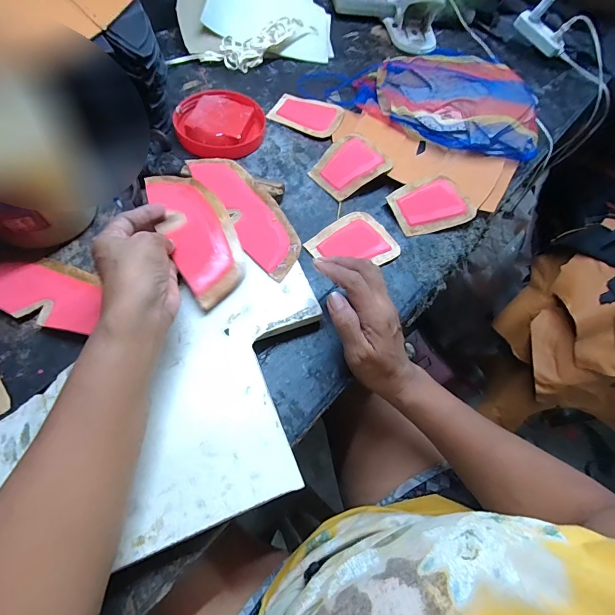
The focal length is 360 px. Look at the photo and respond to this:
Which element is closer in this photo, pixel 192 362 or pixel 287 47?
pixel 192 362

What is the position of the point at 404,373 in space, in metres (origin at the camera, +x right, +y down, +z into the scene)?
(0.090, 0.061, 0.337)

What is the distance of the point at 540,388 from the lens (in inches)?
31.63

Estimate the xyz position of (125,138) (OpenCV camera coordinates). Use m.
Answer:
(-0.216, -0.201, 0.433)

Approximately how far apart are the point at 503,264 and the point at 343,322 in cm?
99.6

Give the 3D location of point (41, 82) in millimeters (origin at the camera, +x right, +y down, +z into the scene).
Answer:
(-244, -206, 333)

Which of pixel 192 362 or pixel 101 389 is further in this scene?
pixel 192 362

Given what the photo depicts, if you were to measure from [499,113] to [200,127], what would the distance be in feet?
1.40

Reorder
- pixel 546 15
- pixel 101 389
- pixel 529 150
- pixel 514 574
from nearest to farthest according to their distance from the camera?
1. pixel 514 574
2. pixel 101 389
3. pixel 529 150
4. pixel 546 15

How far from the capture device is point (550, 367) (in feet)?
2.60

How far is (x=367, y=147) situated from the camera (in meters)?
0.49

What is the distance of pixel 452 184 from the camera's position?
0.49 metres

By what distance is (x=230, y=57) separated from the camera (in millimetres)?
570

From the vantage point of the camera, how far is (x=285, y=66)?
608mm

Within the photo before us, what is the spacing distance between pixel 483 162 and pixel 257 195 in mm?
334

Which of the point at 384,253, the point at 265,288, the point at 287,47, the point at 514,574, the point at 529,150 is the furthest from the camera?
the point at 287,47

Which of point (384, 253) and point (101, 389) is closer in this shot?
point (101, 389)

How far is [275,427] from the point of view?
30.4 cm

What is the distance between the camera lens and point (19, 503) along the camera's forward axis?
7.61 inches

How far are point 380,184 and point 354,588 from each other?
1.442ft

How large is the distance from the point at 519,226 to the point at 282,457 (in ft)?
3.42

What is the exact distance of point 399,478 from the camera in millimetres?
394

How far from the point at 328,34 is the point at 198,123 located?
0.34 meters
